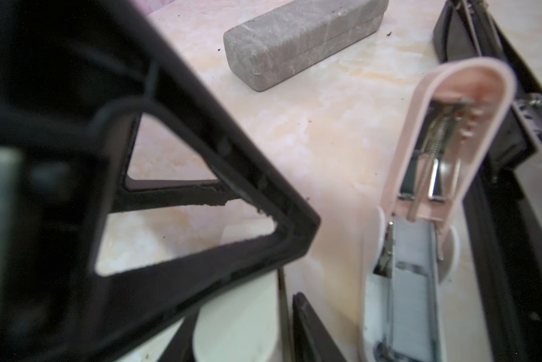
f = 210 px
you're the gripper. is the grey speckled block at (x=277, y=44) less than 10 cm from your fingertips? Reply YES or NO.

NO

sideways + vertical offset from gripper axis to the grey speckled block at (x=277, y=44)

2.6 cm right, then 10.7 cm up

